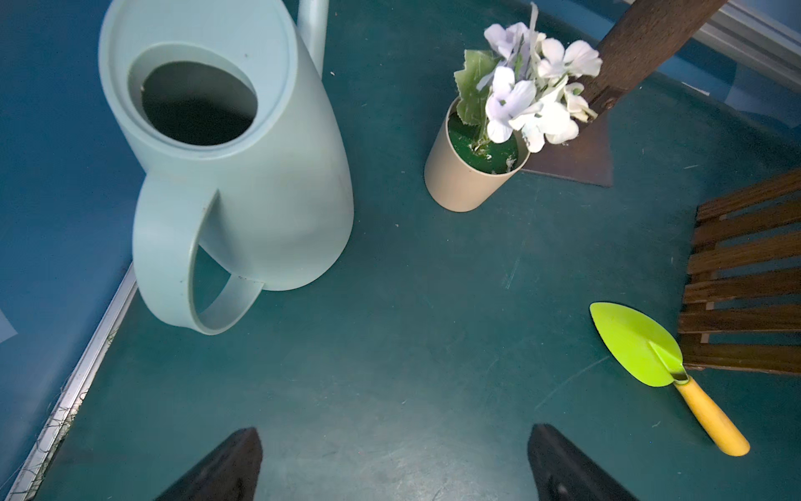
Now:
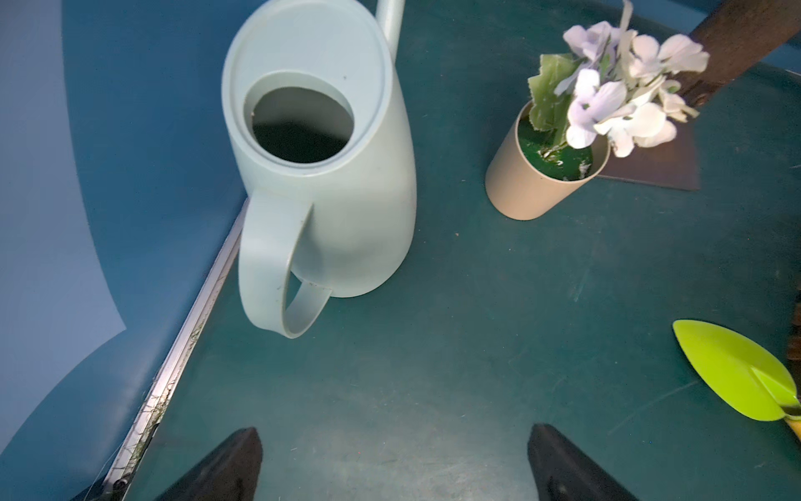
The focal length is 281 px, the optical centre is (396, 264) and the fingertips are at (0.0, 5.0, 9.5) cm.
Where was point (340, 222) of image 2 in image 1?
[256, 210]
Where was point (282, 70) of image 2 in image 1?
[168, 42]
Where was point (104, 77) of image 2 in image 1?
out of view
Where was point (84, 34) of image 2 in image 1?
out of view
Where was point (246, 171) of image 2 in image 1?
[138, 154]
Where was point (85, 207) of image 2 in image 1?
out of view
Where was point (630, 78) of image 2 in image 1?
[539, 78]
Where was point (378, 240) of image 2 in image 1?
[305, 230]
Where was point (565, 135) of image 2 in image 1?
[486, 129]
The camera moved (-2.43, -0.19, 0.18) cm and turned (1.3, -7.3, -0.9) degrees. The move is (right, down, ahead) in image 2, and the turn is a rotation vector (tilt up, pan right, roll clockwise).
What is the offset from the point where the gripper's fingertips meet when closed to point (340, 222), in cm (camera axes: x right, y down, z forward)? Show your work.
In image 1: (256, 210)
Lens distortion: small
Corrected for the turn = (256, 210) rotated by (-1.3, 7.3, 0.9) degrees = (299, 217)
Parallax in x = 299 - 340 = -41 px
Pixels from centre = 299 - 396 = -97 px
Depth = (focal length * move right - pixels from centre * move ahead) / parallax = (281 * (-2.43) - (-97) * 0.18) / (-41) = (-682.83 - (-17.46)) / (-41) = -665.37 / (-41) = 16.2 cm
Right of the camera = (x - centre x) * depth / focal length = (340 - 396) * 16.2 / 281 = -3.2 cm
Down from the camera = (y - centre y) * depth / focal length = (222 - 264) * 16.2 / 281 = -2.4 cm
Offset = (right, down, depth) - fingertips = (-3.2, -2.4, 16.2) - (0.0, 5.0, 9.5) = (-3.2, -7.4, 6.7) cm
Would closing now pinch that exact spot? no
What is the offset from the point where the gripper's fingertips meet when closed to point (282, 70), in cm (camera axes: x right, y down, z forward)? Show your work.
In image 1: (168, 42)
Lens distortion: small
Corrected for the turn = (168, 42) rotated by (-1.3, 7.3, 0.9) degrees = (228, 67)
Parallax in x = 228 - 282 = -54 px
Pixels from centre = 228 - 396 = -168 px
Depth = (focal length * move right - pixels from centre * move ahead) / parallax = (281 * (-2.43) - (-168) * 0.18) / (-54) = (-682.83 - (-30.24)) / (-54) = -652.59 / (-54) = 12.1 cm
Right of the camera ≈ -4.9 cm
Down from the camera ≈ -7.8 cm
Offset = (right, down, depth) - fingertips = (-4.9, -7.8, 12.1) - (0.0, 5.0, 9.5) = (-4.9, -12.8, 2.6) cm
Would closing now pinch that exact spot? no
